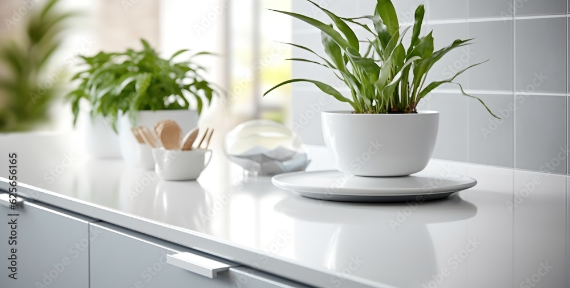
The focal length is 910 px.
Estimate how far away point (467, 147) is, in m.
1.675
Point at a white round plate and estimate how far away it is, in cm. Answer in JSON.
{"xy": [372, 186], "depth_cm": 125.7}
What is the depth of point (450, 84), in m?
1.702
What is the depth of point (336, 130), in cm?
129.3
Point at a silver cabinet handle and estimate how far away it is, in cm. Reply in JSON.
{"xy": [198, 264], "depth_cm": 108.6}
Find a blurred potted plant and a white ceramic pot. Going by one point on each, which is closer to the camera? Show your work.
Blurred potted plant: at (141, 92), depth ≈ 163.9 cm
White ceramic pot: at (380, 142), depth ≈ 126.1 cm
Compare the depths: 126.1 < 163.9
Closer to the camera: white ceramic pot
